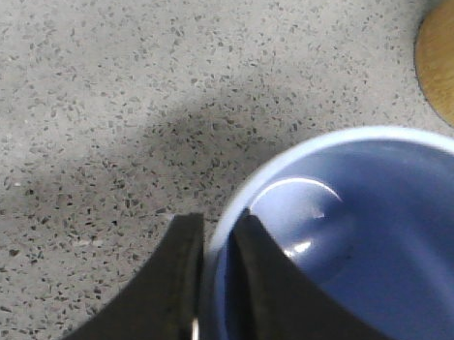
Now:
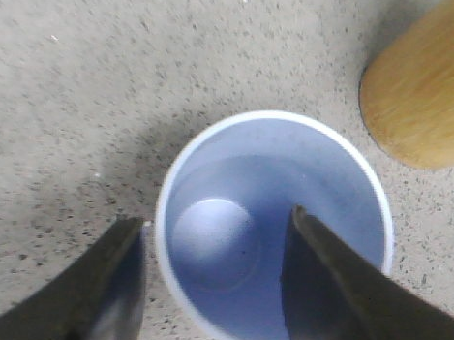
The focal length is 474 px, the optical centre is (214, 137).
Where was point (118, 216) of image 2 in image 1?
[128, 202]
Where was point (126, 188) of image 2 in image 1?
[137, 168]
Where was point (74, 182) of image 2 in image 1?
[73, 162]
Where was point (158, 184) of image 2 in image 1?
[174, 163]
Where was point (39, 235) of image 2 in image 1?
[32, 227]
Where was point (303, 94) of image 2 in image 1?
[348, 53]
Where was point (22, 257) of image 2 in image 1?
[13, 253]
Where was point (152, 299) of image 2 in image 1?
hidden
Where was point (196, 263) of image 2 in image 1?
hidden
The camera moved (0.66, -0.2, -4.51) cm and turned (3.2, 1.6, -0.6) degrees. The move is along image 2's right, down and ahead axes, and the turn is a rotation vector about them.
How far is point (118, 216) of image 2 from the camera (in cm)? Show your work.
Match in image 1: (128, 202)
Lens distortion: small
With the camera's turn undone = (128, 202) rotated by (-3.2, -1.6, 0.6) degrees = (113, 229)
Disparity in y = 229 - 216 = 13 px
Pixels from centre = 229 - 137 = 92 px
Depth = (focal length * move down - pixels from centre * move ahead) / disparity = (474 * (-0.2) - 92 * (-4.51)) / 13 = (-94.8 - (-414.92)) / 13 = 320.12 / 13 = 24.6 cm
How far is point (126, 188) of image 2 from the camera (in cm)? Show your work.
Match in image 1: (137, 168)
Lens distortion: small
With the camera's turn undone = (137, 168) rotated by (-3.2, -1.6, 0.6) degrees = (122, 194)
Disparity in y = 194 - 188 = 6 px, too small to triangulate
Depth by eye ~ 24.9 cm
